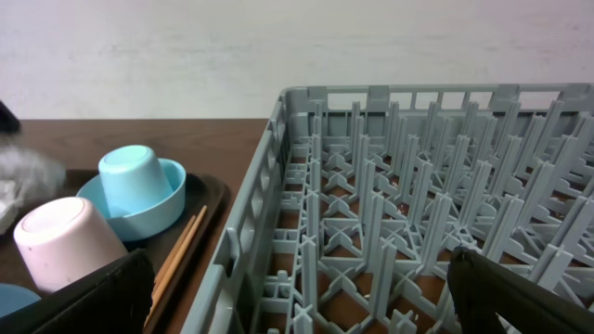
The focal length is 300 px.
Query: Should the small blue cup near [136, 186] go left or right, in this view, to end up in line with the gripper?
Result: right
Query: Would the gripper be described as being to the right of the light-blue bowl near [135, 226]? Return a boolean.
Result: true
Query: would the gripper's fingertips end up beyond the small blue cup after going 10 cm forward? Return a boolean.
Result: false
